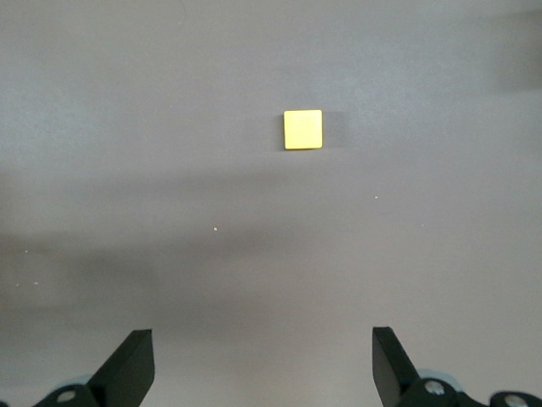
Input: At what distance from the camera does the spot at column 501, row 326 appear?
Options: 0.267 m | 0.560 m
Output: 0.560 m
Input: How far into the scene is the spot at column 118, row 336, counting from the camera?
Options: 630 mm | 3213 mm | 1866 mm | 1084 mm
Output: 630 mm
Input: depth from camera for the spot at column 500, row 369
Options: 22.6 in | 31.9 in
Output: 22.6 in
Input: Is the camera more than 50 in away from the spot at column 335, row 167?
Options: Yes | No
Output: No
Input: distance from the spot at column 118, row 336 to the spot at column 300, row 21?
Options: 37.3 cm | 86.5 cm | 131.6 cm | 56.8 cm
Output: 56.8 cm
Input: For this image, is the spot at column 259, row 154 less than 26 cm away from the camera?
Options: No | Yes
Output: No
